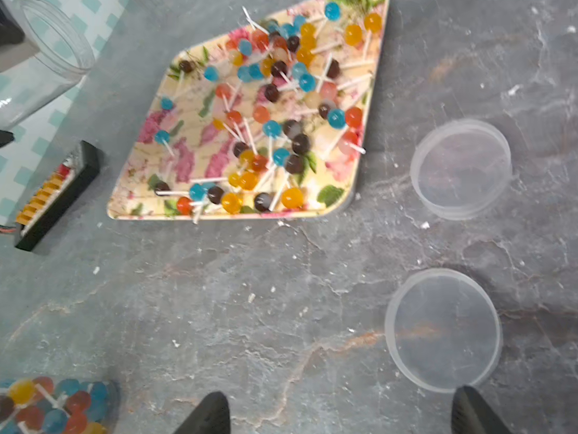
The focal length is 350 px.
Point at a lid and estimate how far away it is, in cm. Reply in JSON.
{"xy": [443, 326], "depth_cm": 17.9}
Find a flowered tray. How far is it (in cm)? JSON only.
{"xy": [183, 150], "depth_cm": 36.7}
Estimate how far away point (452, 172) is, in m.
0.209
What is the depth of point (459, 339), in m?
0.173
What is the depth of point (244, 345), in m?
0.238
